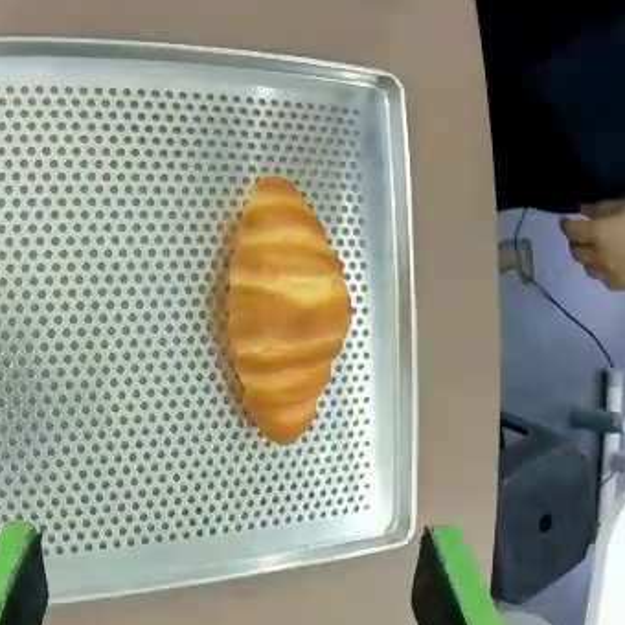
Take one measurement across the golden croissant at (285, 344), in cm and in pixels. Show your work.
Actual size ≈ 14.6 cm
Edge pixels: (285, 179), (285, 443)
Apparent size = 443 − 179 = 264 px
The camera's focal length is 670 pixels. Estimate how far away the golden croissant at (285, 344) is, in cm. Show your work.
Distance from the camera = focal length × actual size / apparent size = 670 × 14.6 / 264 = 37.1 cm
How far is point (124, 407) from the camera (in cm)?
36.0
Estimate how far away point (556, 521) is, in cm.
110.4
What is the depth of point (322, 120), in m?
0.391
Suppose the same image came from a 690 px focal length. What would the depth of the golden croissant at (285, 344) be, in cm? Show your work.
Distance from the camera = focal length × actual size / apparent size = 690 × 14.6 / 264 = 38.2 cm
